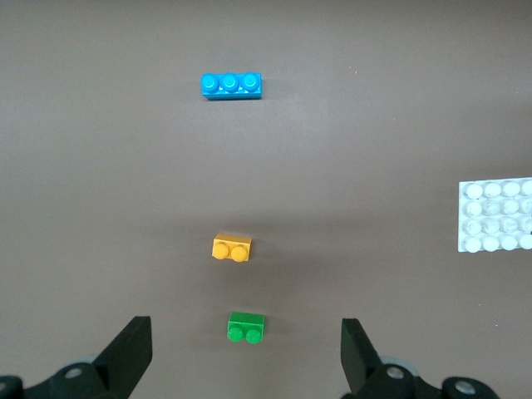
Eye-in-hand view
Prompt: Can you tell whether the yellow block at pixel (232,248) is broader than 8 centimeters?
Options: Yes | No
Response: No

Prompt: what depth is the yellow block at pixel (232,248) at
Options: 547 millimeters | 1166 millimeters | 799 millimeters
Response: 547 millimeters

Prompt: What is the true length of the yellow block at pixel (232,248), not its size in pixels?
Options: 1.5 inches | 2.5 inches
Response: 2.5 inches

